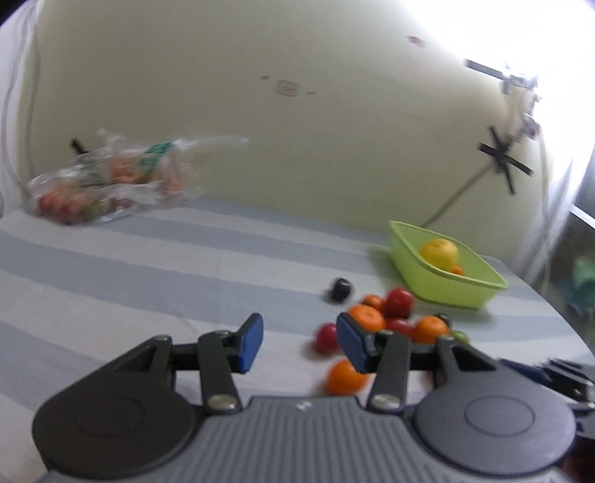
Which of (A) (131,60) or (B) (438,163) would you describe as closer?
(A) (131,60)

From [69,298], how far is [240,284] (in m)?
0.172

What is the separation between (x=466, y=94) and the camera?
415mm

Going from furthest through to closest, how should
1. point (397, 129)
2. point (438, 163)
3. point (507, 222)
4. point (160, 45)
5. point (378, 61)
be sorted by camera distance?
point (507, 222), point (438, 163), point (397, 129), point (378, 61), point (160, 45)

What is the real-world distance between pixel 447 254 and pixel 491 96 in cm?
39.8

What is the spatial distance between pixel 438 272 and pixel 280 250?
200mm

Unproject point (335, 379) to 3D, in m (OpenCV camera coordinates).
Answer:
(0.023, 0.087, 0.180)

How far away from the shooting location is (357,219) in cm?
53.0

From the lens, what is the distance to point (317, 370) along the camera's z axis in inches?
8.00

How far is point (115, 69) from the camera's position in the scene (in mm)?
305

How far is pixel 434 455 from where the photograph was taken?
0.040 meters

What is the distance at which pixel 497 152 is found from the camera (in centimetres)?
48.2

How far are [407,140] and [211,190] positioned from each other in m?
0.370

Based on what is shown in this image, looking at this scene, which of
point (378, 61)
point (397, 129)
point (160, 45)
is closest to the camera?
point (160, 45)

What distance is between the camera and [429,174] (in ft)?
1.644

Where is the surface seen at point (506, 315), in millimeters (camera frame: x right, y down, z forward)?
(335, 98, 359)

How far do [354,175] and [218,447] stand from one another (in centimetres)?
49.0

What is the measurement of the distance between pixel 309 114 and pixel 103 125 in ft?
1.202

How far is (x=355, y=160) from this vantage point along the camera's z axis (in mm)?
469

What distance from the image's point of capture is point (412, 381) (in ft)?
0.695

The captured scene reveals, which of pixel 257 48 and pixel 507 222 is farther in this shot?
pixel 507 222

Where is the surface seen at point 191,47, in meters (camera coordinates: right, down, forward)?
(-0.178, -0.332, 0.322)

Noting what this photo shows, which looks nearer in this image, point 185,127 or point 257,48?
point 257,48
